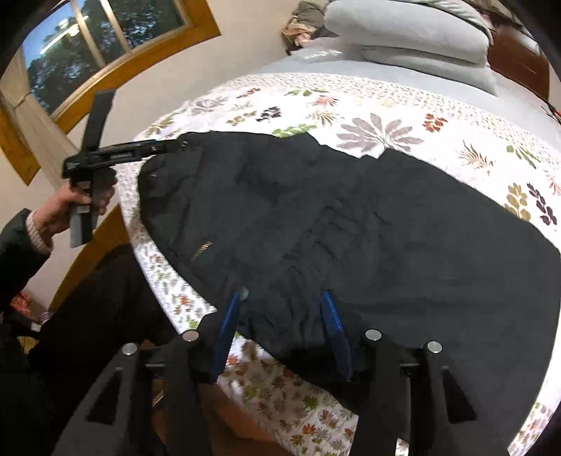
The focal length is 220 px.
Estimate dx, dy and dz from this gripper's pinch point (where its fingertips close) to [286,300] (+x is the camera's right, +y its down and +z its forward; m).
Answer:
(0.005, 0.012, 0.037)

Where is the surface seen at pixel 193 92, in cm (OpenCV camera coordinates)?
(-64.3, -109.3, 124.6)

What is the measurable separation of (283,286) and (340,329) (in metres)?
0.092

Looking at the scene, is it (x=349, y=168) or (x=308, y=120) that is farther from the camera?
(x=308, y=120)

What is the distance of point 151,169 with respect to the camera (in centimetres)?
35.8

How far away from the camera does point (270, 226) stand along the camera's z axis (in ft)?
0.692

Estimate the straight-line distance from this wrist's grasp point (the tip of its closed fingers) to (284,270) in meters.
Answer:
0.050

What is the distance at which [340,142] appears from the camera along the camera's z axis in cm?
33.6

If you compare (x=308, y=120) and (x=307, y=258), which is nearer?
(x=307, y=258)

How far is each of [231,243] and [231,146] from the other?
6.84 inches

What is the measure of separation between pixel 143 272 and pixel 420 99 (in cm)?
75.8

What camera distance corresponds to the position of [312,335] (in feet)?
0.485

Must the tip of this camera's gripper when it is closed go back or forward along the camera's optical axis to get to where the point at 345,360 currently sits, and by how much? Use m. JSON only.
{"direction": "back", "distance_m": 0.059}

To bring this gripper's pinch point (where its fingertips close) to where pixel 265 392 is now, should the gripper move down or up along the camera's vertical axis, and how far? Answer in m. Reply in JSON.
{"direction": "down", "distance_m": 0.099}

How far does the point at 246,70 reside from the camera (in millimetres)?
1421

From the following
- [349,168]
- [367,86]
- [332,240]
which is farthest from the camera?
[367,86]

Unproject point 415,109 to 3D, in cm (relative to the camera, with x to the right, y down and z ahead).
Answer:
(32.5, -31.0, 36.9)

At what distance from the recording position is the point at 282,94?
0.548 meters

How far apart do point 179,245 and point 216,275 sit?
3.01 inches

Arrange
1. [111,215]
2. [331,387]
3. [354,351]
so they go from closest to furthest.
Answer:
[354,351], [331,387], [111,215]

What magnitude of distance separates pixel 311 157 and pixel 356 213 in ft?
0.343

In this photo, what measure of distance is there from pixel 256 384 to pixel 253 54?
211.4 cm

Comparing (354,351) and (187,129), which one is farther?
(187,129)

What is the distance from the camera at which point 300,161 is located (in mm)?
242

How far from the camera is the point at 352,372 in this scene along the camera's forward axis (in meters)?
0.063

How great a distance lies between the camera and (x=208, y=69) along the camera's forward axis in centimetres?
120.6

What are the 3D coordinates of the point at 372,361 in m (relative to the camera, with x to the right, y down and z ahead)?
(0.033, 0.043, 0.062)
